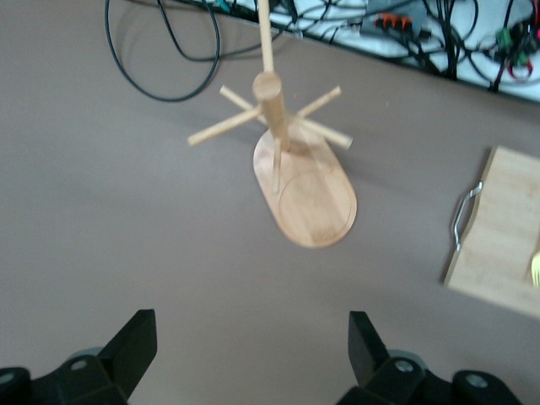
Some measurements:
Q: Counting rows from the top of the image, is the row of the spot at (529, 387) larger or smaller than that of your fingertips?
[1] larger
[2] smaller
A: [1]
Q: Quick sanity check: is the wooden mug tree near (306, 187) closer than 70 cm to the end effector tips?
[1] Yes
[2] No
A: [1]
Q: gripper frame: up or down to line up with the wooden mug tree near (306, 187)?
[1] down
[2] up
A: [2]
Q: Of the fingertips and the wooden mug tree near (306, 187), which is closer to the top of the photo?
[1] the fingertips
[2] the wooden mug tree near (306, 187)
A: [2]
